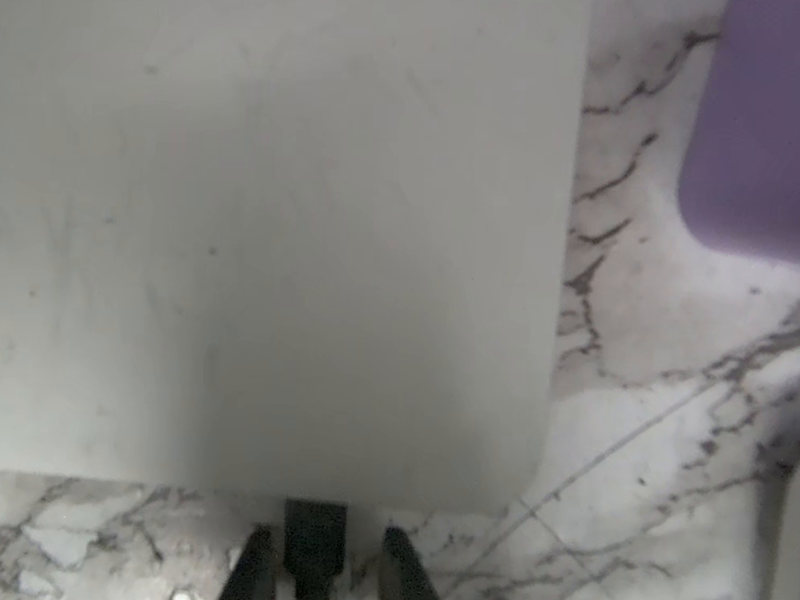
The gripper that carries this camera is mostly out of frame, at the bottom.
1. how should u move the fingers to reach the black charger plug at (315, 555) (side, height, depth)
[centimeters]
left: 0.3 centimetres / up: 0.6 centimetres / back: 0.2 centimetres
